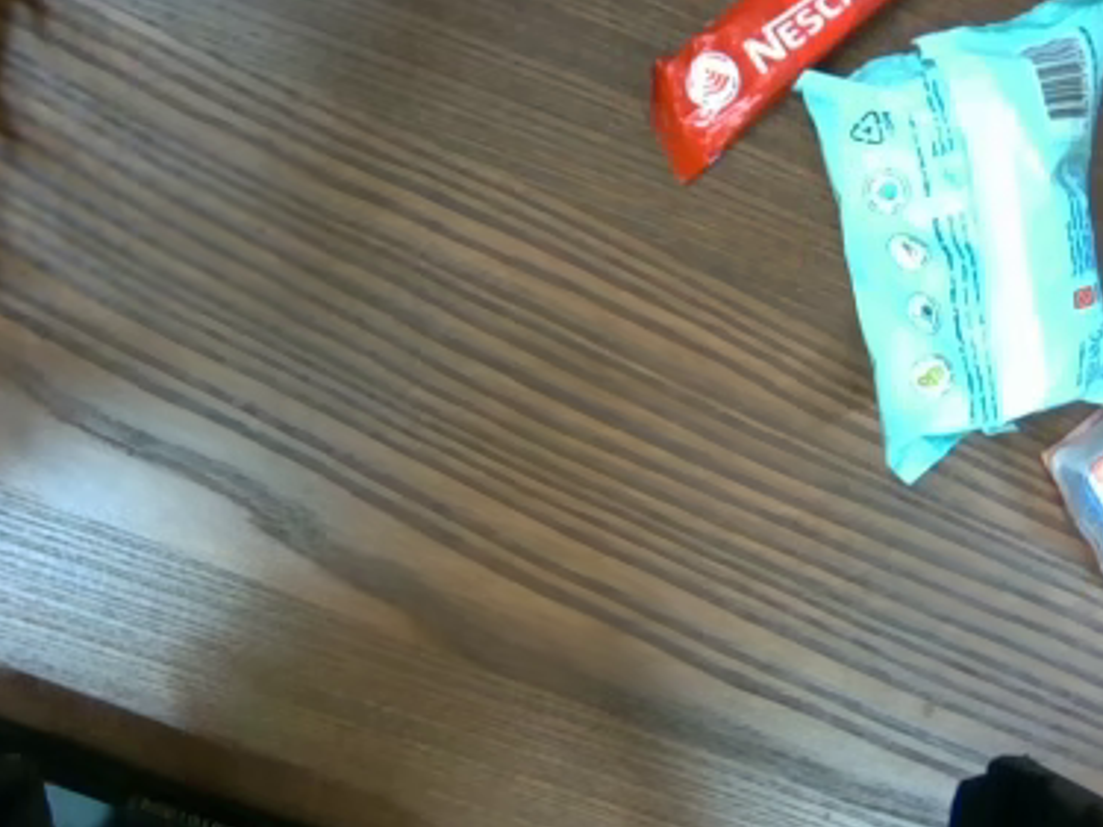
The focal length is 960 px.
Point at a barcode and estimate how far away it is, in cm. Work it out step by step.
Pixel: (1060, 60)
Edges: (1051, 41), (1076, 117)
Apparent span = sqrt((1076 - 1051)^2 + (117 - 41)^2) = 80 px
Real span ≈ 2.1 cm
Distance from the camera = focal length * real span / apparent span = 960 * 2.1 / 80 = 25.2 cm
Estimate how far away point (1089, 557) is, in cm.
31.7
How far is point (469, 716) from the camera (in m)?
0.334
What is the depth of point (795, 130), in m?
0.281
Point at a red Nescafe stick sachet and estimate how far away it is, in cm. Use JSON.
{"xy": [733, 72], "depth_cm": 26.6}
